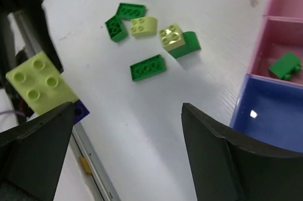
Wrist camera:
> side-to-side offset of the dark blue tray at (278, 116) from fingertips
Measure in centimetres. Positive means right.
19.3
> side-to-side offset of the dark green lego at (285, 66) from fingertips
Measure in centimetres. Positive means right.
19.1
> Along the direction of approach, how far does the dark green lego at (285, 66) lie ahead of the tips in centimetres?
10.5
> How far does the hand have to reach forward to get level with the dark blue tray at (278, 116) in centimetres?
6.5
